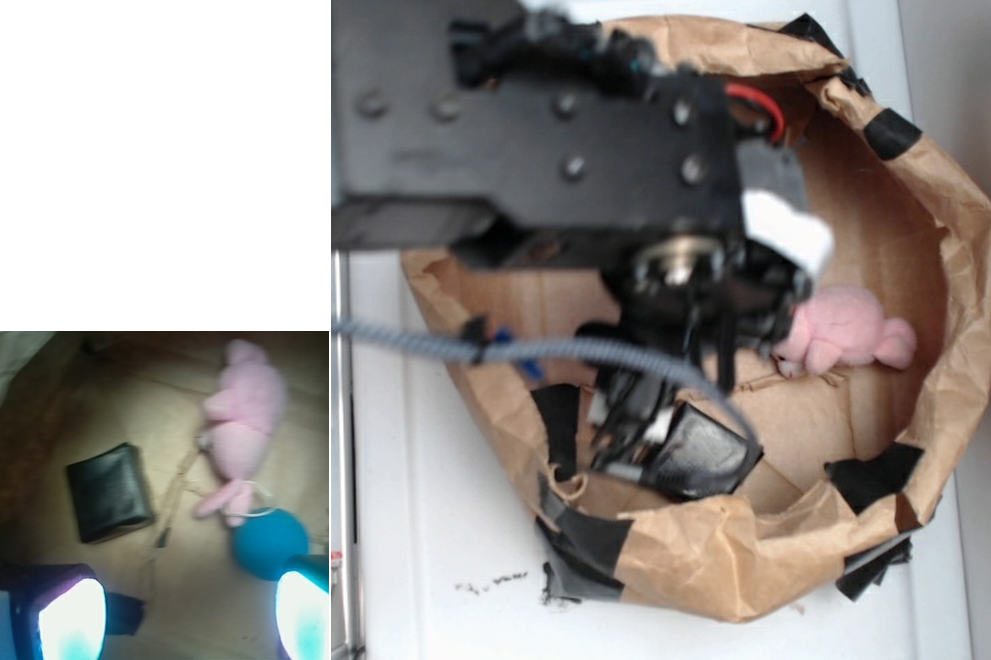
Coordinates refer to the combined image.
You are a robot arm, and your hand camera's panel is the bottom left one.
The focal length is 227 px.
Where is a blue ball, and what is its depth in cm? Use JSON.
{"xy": [269, 543], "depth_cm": 11.7}
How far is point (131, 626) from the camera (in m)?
0.14
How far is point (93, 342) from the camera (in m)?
0.15
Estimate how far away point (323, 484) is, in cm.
14.1
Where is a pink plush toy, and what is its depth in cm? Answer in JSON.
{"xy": [242, 434], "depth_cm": 11.6}
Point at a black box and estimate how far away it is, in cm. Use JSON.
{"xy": [109, 492], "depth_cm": 12.7}
